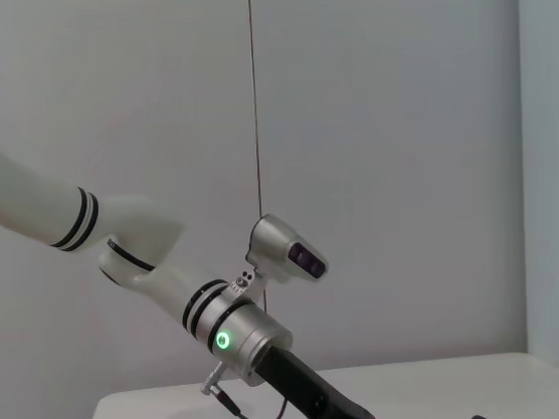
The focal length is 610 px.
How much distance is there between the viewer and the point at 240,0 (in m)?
0.80

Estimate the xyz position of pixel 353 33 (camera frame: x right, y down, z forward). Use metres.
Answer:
(0.098, -0.233, 0.814)

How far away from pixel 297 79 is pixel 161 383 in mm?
455

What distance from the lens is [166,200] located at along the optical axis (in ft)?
2.68

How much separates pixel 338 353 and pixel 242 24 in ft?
1.54

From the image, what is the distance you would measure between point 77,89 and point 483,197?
22.30 inches

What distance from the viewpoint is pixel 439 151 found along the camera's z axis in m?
0.85

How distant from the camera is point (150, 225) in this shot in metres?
0.57

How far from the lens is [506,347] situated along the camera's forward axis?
2.943 feet

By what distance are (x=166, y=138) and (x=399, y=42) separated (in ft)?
1.10

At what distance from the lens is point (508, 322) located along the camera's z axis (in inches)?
35.08

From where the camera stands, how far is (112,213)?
1.755 ft

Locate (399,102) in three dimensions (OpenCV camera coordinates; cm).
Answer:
(16.4, -14.5, 83.4)

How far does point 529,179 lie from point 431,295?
207 mm

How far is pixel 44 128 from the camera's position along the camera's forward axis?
0.79m

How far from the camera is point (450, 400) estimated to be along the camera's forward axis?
0.75 metres

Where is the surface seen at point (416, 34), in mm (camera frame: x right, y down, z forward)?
(183, -234, 822)

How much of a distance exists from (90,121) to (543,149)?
58.0 centimetres
